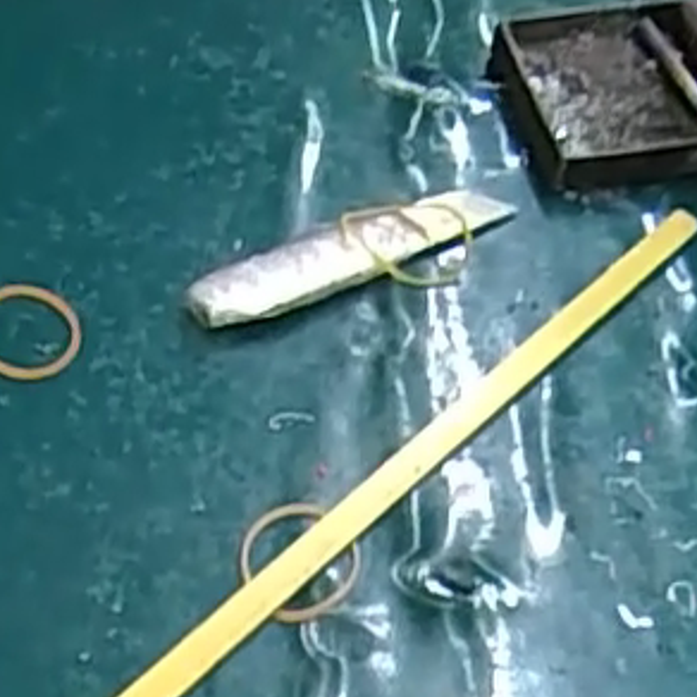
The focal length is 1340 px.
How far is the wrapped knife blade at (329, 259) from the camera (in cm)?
39.2
